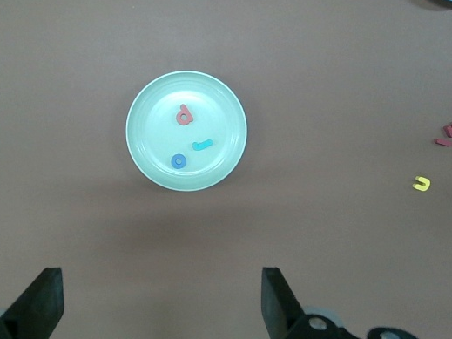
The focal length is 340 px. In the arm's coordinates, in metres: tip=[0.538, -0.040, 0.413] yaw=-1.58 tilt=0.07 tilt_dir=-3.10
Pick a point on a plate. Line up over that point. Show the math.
Plate: pixel (186, 128)
Where the gripper would land: (177, 145)
Error right in the image ≈ 0.016 m
Error up in the image ≈ 0.028 m
Image right, in the arm's axes = (cos(yaw), sin(yaw)) = (cos(-1.58), sin(-1.58)) = (-0.009, -1.000)
Image up, in the arm's axes = (-sin(yaw), cos(yaw)) = (1.000, -0.009)
Move = error right * image right + error up * image up = 0.016 * (-0.009, -1.000) + 0.028 * (1.000, -0.009) = (0.028, -0.016) m
Target = tip + move = (0.538, -0.040) + (0.028, -0.016) = (0.566, -0.056) m
Distance to move = sqrt(0.028^2 + (-0.016)^2) = 0.032 m
Already lined up (within 0.02 m)? 0.032 >= 0.02, so no
